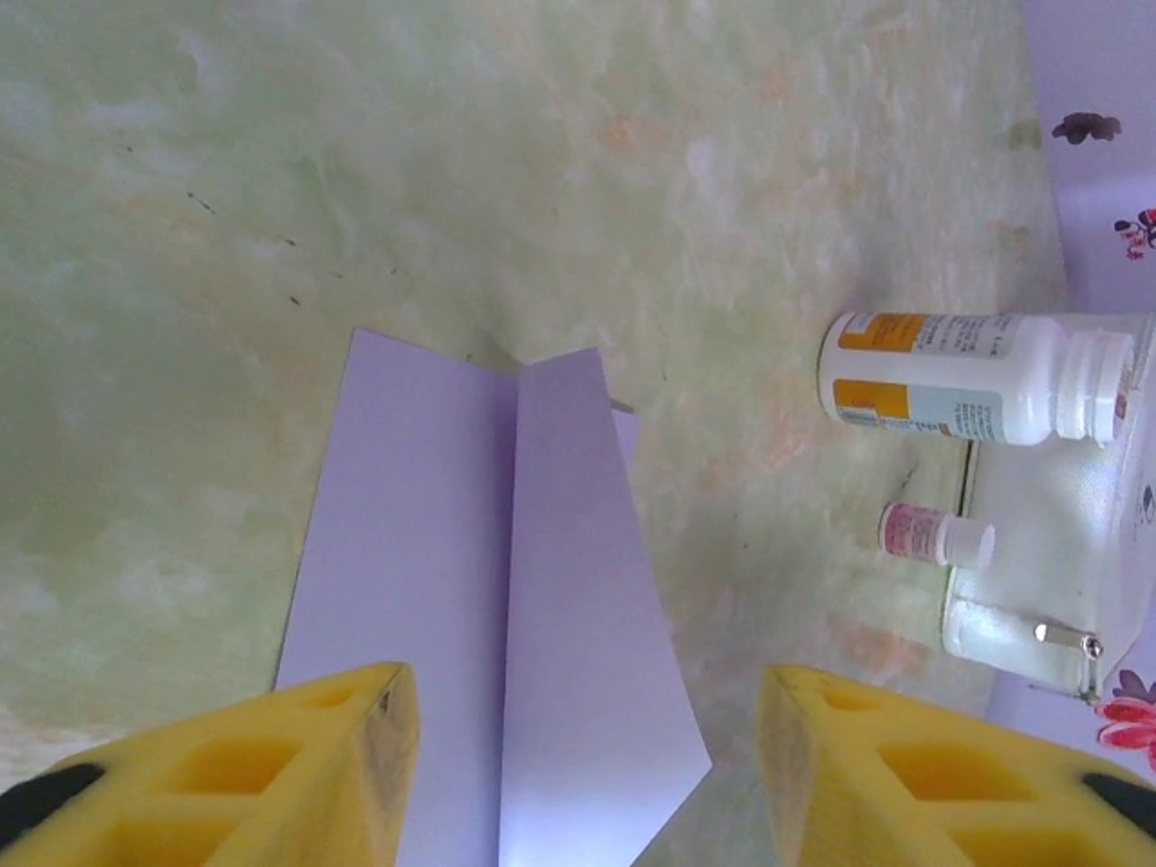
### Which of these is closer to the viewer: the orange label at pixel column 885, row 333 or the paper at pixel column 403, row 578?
The paper.

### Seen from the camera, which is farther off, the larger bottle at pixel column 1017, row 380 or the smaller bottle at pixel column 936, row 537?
The smaller bottle.

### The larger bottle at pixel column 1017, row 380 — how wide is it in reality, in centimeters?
4.7 cm.

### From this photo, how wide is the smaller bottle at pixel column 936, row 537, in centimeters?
2.7 cm.

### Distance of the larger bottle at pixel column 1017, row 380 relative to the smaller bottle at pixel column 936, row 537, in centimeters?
13.5 cm.

